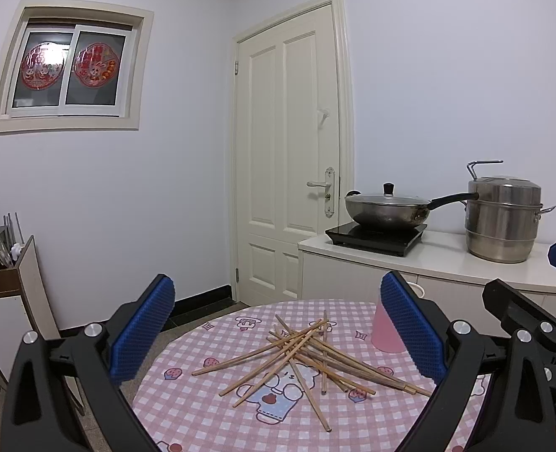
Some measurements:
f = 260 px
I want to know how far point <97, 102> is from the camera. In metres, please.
1.164 metres

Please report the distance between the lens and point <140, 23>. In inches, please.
44.7 inches

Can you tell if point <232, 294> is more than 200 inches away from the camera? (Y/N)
N

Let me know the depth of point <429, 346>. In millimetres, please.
72 millimetres

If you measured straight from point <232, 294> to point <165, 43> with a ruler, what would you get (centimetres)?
192.4 centimetres

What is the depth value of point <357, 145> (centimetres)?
115.5 centimetres

